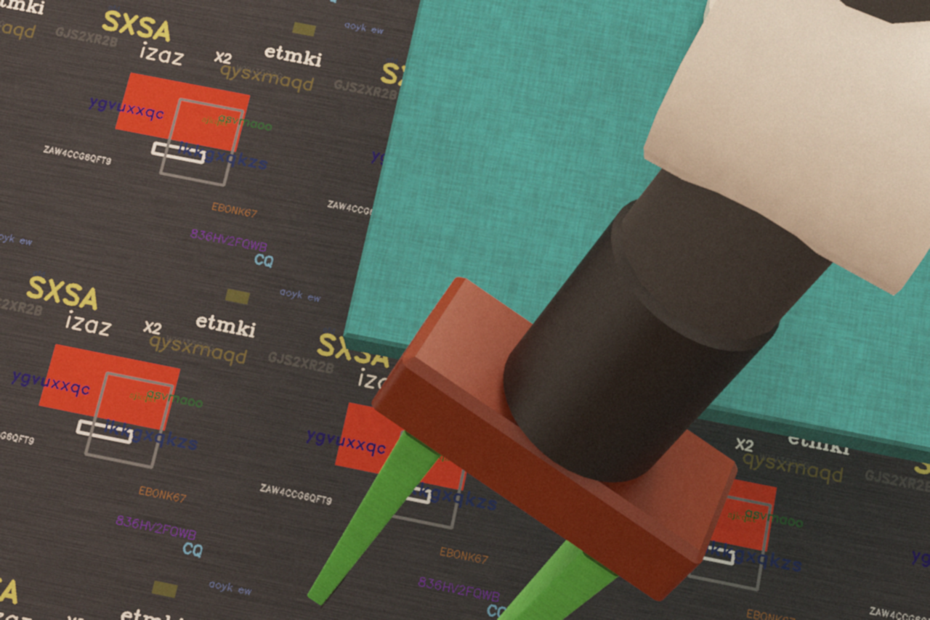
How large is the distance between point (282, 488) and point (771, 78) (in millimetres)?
1398

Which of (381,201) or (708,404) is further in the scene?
(381,201)

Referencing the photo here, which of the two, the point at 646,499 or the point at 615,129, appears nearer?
the point at 646,499

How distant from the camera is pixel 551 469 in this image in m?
0.589

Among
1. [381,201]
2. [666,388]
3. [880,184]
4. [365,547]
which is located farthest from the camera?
[381,201]

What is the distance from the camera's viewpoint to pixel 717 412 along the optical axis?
0.948m

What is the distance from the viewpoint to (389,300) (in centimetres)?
95.7

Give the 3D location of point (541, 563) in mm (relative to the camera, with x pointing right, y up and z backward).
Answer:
(76, -252, -1806)

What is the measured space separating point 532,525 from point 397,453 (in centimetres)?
120.7

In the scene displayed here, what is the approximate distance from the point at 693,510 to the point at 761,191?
14.8cm

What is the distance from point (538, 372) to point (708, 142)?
11.6cm

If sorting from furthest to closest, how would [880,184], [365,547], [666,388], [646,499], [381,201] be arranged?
[381,201]
[365,547]
[646,499]
[666,388]
[880,184]

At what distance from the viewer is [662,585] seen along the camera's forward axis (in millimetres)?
601

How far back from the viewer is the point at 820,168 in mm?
477

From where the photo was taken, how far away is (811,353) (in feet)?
3.116

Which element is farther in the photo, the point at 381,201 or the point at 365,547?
the point at 381,201

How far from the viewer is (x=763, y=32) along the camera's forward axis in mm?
474

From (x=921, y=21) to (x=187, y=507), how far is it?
142.4cm

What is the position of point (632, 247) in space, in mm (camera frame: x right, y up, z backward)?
(50, 18, -537)

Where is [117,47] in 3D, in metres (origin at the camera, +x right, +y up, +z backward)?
(-0.376, 0.284, -1.961)

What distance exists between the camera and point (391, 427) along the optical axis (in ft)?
6.049

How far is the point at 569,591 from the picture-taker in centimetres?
63.3

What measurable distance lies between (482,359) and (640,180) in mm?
396
